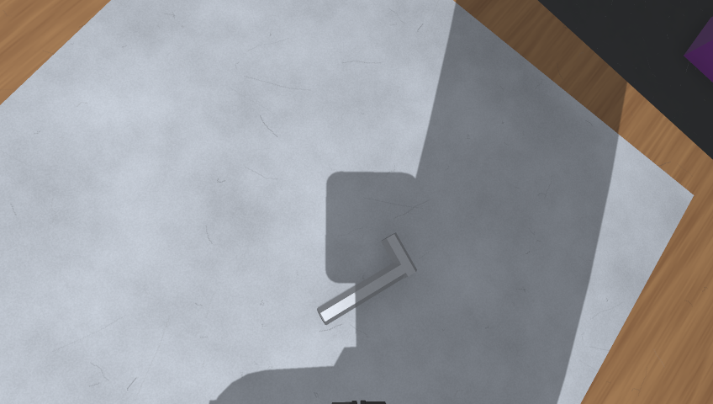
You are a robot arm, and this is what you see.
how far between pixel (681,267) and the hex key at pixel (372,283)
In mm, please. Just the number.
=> 195
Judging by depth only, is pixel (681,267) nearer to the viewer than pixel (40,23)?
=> no
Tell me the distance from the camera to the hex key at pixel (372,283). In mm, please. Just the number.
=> 243
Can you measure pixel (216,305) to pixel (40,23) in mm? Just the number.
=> 171
